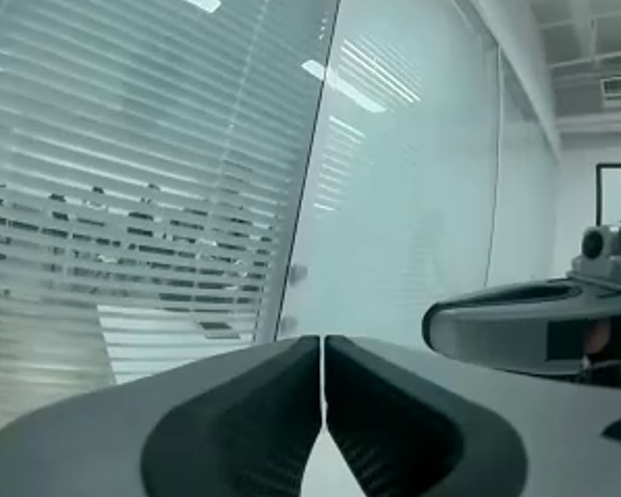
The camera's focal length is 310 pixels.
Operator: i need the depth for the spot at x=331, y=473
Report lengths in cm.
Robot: ~52.8cm
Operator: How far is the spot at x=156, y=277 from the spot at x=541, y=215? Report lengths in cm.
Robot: ~260.7cm
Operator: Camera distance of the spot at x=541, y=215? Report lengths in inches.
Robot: ~81.9in
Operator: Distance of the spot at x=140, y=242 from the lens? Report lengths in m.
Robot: ~0.396m
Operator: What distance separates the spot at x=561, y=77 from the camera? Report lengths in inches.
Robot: ~98.4in
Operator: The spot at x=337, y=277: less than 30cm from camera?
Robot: no
